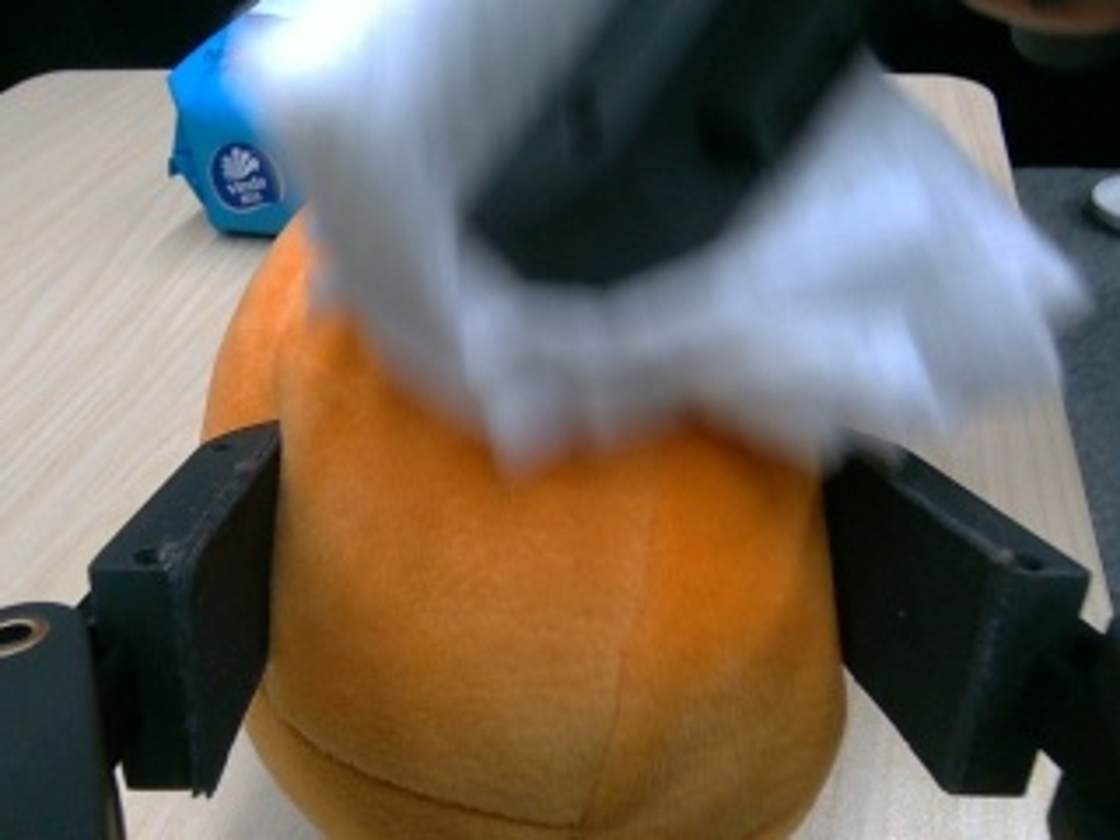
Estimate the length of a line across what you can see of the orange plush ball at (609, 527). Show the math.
Physical span ≈ 5.9 cm
Edges: (279, 530), (821, 526)
Span in the image = √((821 − 279)² + (530 − 526)²) = 542 px
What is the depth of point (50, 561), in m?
0.215
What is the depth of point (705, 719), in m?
0.071
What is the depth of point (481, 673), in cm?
7.0
